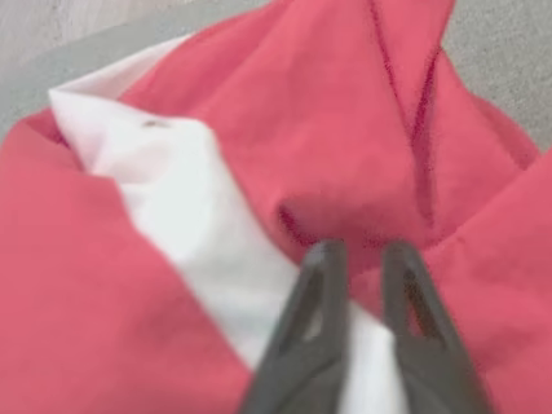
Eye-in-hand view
1. Compare the depth of point (255, 148) and point (74, 130). Which is farther?
point (74, 130)
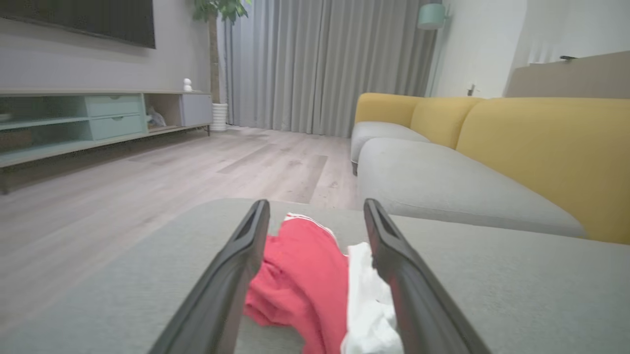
2. Compare the depth of the yellow backrest at pixel (541, 142) and the garment at pixel (304, 276). Which is farther?
the yellow backrest
